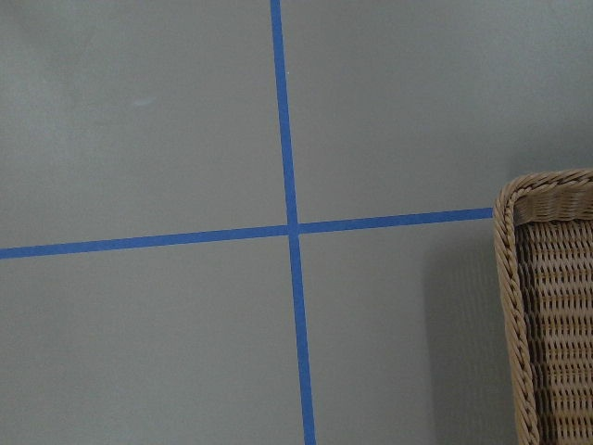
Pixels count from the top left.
<question>How far from the camera would you say the spot at 584,324 is in centimetres? No need to be exact.</question>
<answer>38cm</answer>
<question>At what distance from the camera does the spot at 432,432 appear in centimetres? No need to be exact.</question>
<answer>39cm</answer>
<question>How far away from the viewer does the spot at 53,121 sit in centimetres? No need to be exact.</question>
<answer>44cm</answer>
<question>Along the viewing direction, how far away is the spot at 265,413 in centimetres? No need to be exact.</question>
<answer>40cm</answer>
<question>The spot at 584,324 and the spot at 69,241: distance in centimetres? No need to be exact.</question>
<answer>49cm</answer>
